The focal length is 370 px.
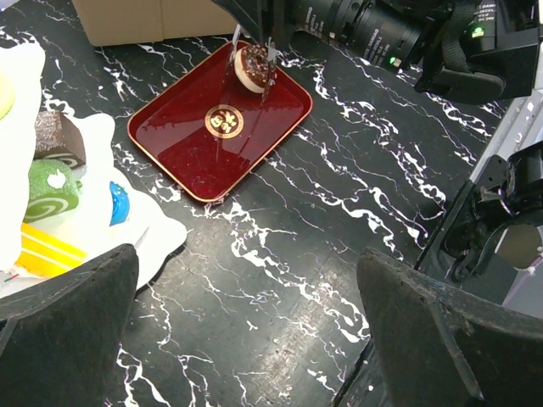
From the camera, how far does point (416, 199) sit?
0.56 meters

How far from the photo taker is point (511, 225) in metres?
0.57

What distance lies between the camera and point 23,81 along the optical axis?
22.2 centimetres

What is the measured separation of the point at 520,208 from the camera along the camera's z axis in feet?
1.56

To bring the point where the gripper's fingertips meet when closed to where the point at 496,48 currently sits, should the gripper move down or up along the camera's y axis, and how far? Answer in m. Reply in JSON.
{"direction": "up", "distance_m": 0.128}

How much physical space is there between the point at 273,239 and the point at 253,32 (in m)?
0.26

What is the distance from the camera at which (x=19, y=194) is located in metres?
0.20

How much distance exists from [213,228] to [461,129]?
0.44 metres

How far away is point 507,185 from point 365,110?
226 mm

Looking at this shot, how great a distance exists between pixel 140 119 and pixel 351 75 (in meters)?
0.34

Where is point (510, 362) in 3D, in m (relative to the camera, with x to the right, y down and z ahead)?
(0.040, 0.027, 0.063)

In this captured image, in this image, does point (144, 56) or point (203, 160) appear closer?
point (203, 160)

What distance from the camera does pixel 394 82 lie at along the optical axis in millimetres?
625

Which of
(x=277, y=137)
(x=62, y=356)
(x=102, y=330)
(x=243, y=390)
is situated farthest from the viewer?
(x=277, y=137)

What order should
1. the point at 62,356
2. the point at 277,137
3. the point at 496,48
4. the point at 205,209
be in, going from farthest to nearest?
the point at 277,137, the point at 205,209, the point at 496,48, the point at 62,356

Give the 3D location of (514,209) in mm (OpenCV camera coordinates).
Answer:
(312, 7, 485)

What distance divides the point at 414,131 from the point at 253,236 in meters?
0.32

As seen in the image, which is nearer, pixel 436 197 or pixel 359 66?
pixel 436 197

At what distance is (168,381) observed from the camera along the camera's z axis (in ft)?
1.36

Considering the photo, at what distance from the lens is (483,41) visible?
0.27 metres

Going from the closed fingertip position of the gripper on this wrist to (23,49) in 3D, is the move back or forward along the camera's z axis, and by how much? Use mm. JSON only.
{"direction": "forward", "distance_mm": 77}

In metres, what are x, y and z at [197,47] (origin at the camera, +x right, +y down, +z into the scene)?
(-0.116, -0.243, 0.568)

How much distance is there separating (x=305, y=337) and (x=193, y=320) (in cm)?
14.2

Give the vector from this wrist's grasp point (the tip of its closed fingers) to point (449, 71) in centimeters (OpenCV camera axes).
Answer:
(14.3, -11.8, 13.1)

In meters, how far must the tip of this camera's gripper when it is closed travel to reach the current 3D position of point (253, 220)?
0.35

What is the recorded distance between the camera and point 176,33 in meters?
0.54
